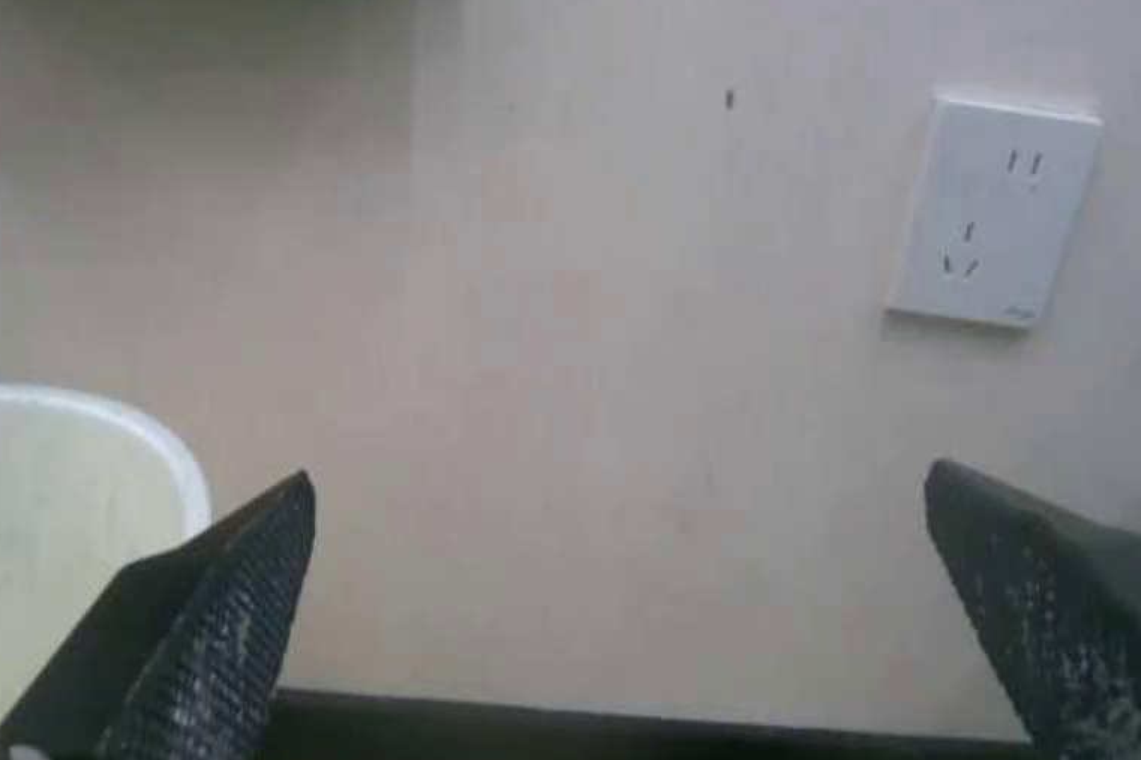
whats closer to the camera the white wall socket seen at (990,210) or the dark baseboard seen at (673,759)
The white wall socket

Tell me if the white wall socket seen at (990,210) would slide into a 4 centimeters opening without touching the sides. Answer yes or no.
No

